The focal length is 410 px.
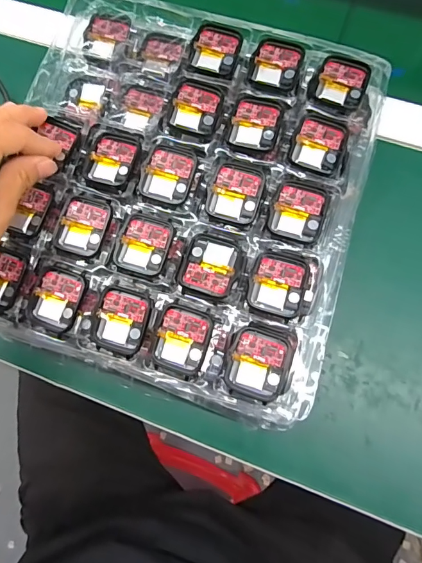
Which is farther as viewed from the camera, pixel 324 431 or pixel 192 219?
pixel 324 431

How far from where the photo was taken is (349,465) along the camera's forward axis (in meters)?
0.316

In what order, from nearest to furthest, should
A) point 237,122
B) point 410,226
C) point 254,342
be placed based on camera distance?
point 254,342
point 237,122
point 410,226

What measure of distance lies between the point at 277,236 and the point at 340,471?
184 mm

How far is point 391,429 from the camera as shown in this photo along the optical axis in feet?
1.051

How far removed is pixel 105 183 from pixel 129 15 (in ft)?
0.496

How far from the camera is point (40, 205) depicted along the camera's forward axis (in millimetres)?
302

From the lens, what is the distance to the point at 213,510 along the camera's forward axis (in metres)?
0.495

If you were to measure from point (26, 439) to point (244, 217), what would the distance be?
44.1cm

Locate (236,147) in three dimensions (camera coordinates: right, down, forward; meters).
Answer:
(0.019, -0.099, 0.298)

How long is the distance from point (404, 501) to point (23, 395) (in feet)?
1.539

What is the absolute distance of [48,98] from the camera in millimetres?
318

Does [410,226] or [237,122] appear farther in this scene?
[410,226]

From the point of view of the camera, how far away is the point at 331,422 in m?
0.323

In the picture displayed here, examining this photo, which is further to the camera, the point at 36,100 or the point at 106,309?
the point at 36,100

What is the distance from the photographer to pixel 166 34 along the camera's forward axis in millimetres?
335

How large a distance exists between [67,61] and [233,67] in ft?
0.448

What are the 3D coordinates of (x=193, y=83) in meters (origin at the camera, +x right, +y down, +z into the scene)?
(-0.014, -0.152, 0.306)

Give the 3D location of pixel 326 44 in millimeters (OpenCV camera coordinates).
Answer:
(89, -184, 315)

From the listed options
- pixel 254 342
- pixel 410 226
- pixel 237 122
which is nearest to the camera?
pixel 254 342

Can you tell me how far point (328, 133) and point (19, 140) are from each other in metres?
0.215

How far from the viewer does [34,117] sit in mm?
293

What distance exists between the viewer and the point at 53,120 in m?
0.309
